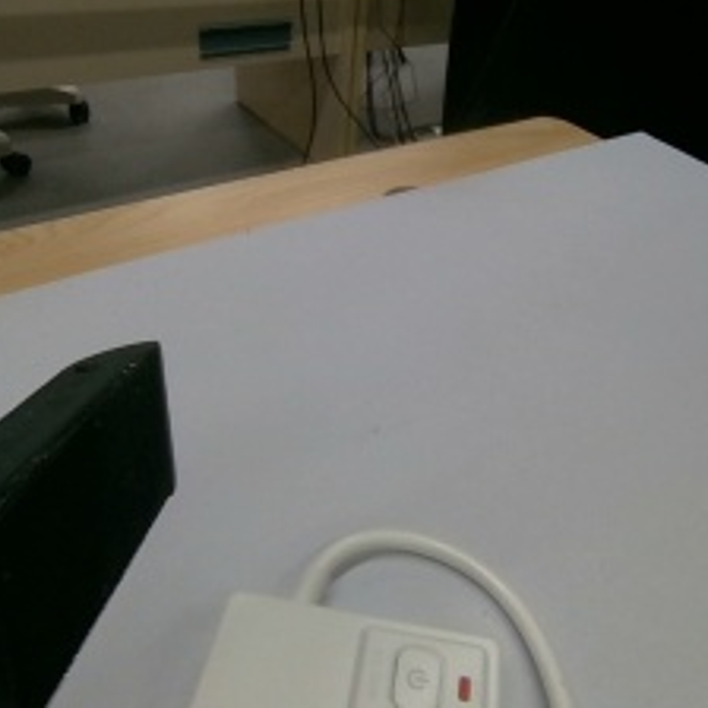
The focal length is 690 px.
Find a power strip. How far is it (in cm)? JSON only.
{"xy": [301, 652], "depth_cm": 20.0}
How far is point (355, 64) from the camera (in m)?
1.579
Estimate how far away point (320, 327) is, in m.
0.354
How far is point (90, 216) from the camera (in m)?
0.446
